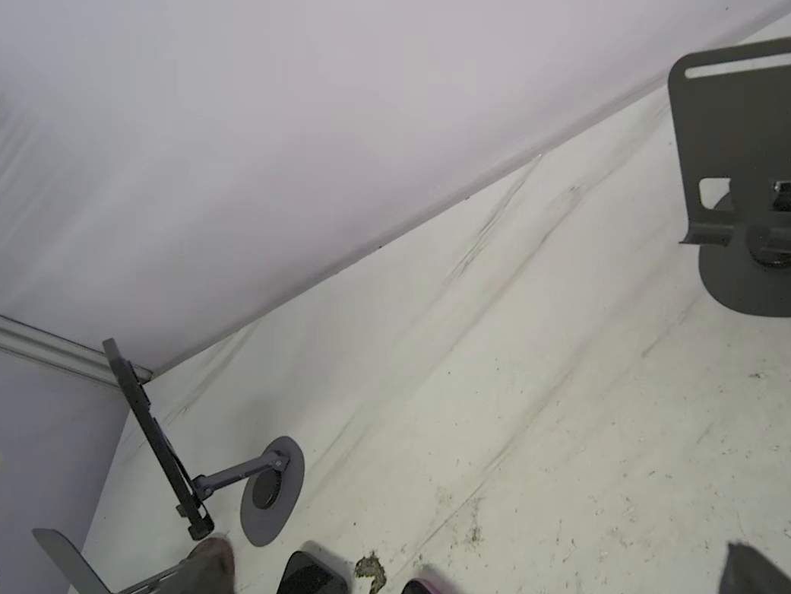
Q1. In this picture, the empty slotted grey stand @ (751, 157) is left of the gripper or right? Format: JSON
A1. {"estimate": "right"}

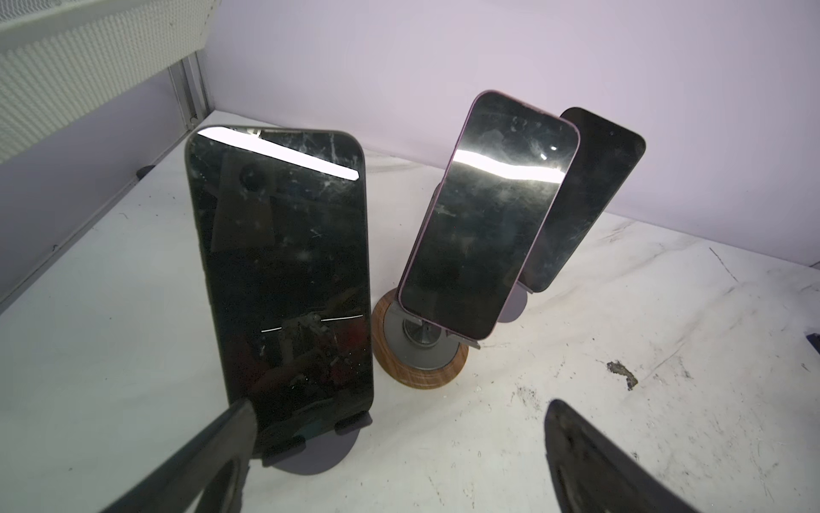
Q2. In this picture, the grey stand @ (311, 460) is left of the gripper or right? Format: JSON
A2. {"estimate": "left"}

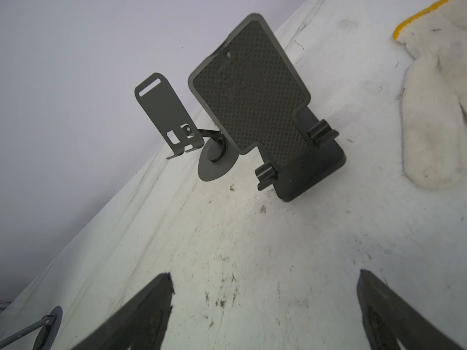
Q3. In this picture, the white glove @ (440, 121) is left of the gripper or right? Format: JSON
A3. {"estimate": "right"}

